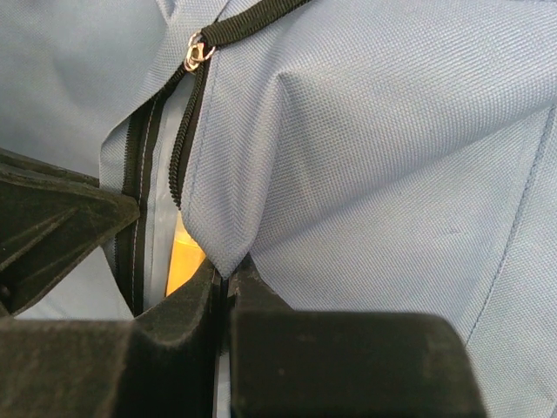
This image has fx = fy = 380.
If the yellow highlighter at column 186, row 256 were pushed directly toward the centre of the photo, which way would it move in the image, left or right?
right
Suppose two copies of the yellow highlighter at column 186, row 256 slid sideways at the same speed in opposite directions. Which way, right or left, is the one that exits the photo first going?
left
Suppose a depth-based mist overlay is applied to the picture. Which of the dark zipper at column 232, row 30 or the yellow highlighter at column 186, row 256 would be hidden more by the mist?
the yellow highlighter
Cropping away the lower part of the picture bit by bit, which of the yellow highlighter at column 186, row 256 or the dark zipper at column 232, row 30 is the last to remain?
the dark zipper
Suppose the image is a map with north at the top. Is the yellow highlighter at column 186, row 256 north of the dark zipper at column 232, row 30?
no
